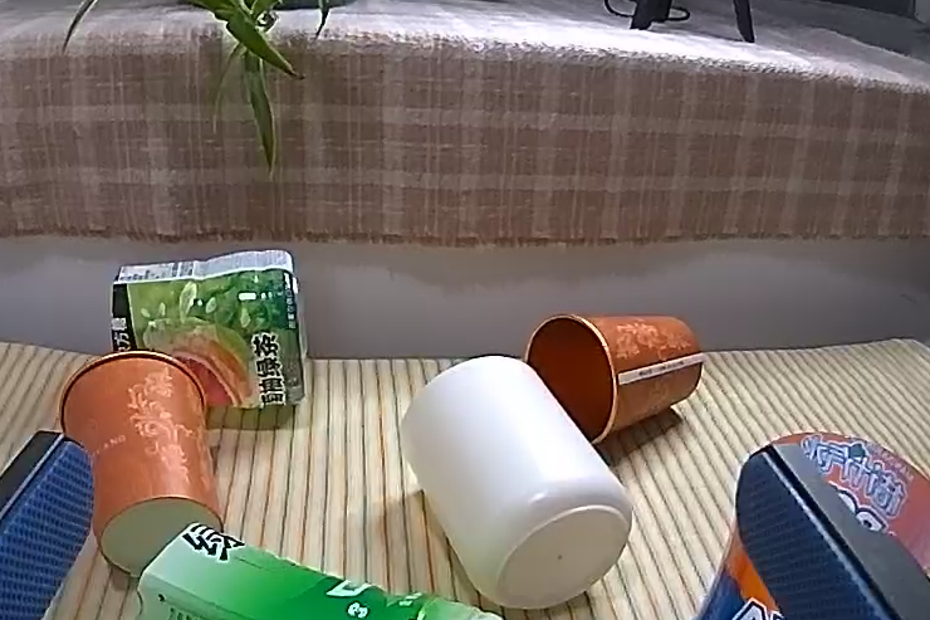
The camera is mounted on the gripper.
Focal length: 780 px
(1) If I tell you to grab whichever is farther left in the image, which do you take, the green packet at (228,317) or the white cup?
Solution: the green packet
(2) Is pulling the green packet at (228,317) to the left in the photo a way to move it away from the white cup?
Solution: yes
